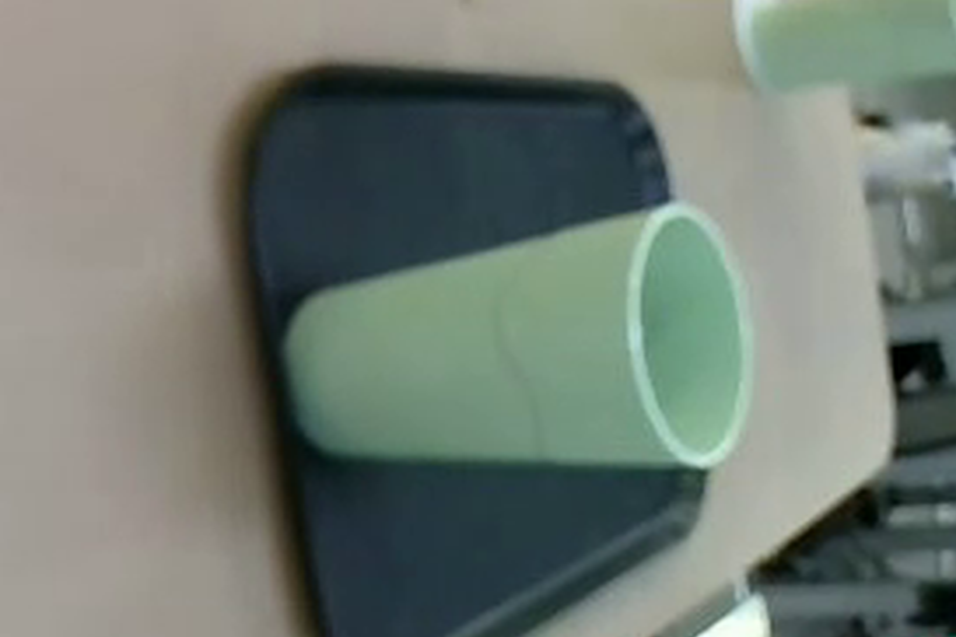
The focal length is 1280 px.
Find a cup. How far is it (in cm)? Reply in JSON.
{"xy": [586, 344], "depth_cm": 39.0}
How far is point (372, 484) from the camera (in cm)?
51.3
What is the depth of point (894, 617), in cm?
257.6
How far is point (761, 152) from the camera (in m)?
0.913
